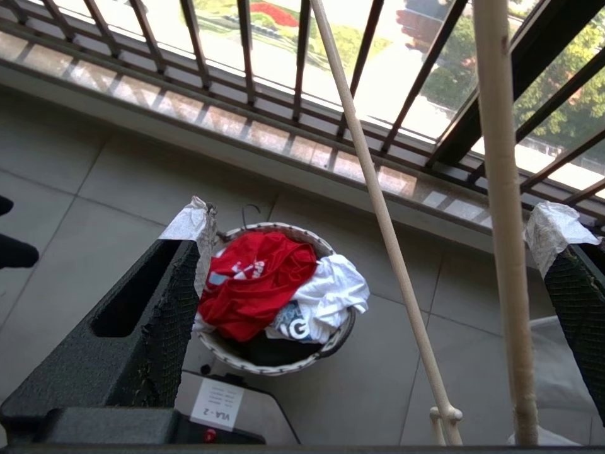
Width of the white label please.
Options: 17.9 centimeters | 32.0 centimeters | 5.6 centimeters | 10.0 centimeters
10.0 centimeters
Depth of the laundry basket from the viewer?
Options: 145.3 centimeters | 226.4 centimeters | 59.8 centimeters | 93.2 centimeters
93.2 centimeters
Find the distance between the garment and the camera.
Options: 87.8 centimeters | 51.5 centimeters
87.8 centimeters
